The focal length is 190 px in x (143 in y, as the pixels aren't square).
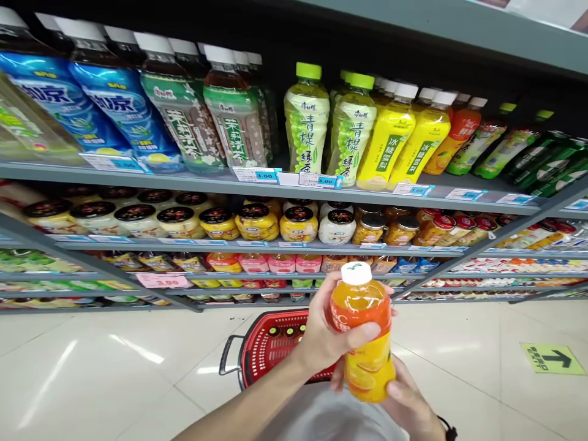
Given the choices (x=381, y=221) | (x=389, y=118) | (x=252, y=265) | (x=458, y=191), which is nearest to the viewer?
(x=389, y=118)

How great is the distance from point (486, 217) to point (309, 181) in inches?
22.90

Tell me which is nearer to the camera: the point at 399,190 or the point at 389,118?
the point at 389,118

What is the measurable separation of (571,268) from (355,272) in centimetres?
145.0

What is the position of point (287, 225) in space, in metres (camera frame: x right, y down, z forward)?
(-0.012, 0.018, 0.538)

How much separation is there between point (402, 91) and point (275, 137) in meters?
0.282

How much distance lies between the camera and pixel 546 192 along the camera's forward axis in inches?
12.43

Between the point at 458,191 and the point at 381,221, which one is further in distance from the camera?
the point at 381,221

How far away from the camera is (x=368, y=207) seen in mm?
556

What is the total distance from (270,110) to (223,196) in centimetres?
38.4

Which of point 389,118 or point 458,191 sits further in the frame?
point 458,191

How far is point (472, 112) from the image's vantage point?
1.030ft

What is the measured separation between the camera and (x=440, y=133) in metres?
0.252

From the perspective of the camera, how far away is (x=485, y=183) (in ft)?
1.399

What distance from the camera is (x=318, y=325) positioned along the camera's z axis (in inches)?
8.36

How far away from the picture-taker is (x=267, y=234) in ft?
1.932

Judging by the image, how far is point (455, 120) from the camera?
33.4cm

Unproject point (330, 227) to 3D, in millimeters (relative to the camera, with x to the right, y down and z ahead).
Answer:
(99, 26, 522)

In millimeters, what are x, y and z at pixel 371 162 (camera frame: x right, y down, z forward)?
(134, -136, 317)

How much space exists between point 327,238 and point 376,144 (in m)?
0.360

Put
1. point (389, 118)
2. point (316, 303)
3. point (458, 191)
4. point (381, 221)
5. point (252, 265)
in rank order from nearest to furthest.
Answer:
point (316, 303) → point (389, 118) → point (458, 191) → point (381, 221) → point (252, 265)

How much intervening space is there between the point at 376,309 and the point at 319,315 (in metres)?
0.067

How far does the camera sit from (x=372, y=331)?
0.165 meters
